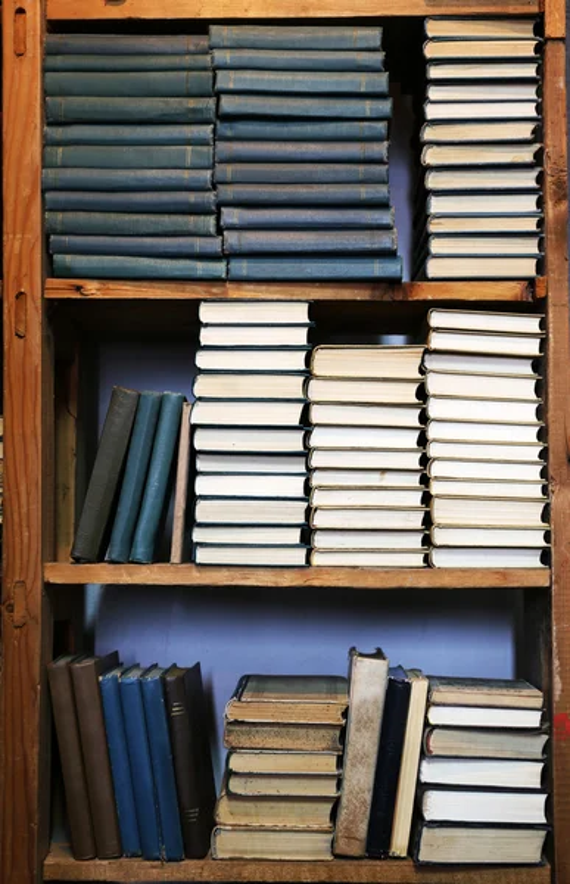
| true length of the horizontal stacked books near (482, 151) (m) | 0.3 |
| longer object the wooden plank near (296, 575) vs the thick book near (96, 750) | wooden plank |
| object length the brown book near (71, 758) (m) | 0.2 |
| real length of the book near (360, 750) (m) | 0.2 |
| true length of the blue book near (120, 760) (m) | 0.2 |
